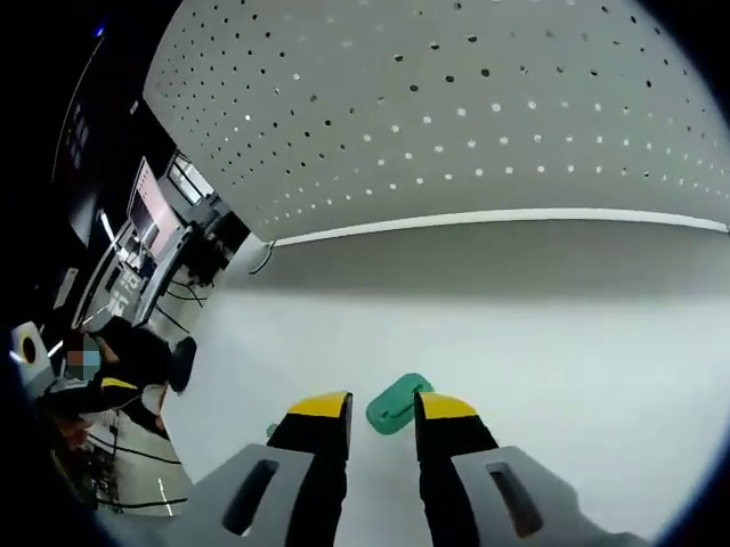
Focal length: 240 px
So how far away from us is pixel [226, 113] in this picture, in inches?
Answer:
6.6 inches
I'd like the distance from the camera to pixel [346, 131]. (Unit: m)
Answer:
0.169 meters
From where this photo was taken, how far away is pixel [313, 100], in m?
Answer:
0.150 meters
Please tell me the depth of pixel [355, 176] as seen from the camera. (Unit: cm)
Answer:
20.8 centimeters
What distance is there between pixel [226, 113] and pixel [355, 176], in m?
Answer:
0.162 meters
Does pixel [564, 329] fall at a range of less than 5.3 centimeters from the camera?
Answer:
Nope
